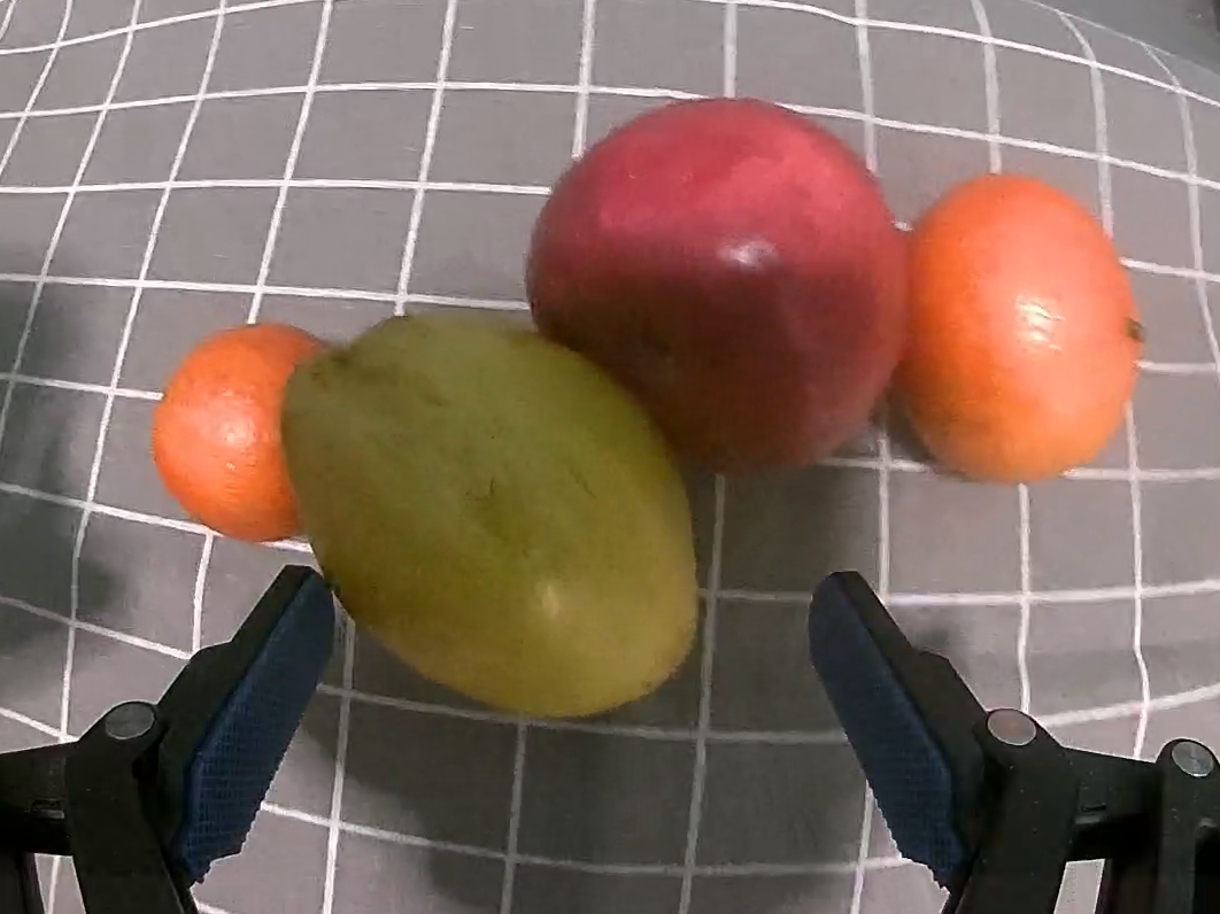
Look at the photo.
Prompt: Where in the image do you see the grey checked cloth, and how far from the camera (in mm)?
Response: (486, 91), 184 mm

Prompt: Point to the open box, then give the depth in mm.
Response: I can't find the open box in this picture.

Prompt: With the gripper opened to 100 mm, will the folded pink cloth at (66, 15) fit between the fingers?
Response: I don't see the folded pink cloth anywhere in the frame.

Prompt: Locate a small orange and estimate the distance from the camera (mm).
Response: (228, 435), 123 mm

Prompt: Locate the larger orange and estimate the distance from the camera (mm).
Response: (1014, 326), 113 mm

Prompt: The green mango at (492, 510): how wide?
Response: ~59 mm.

